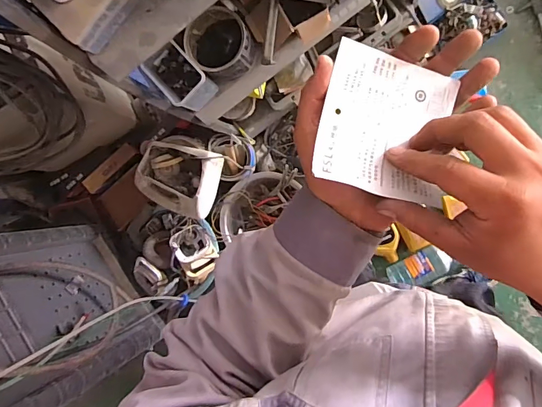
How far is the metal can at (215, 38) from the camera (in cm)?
99.8
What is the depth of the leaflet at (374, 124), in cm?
30.1
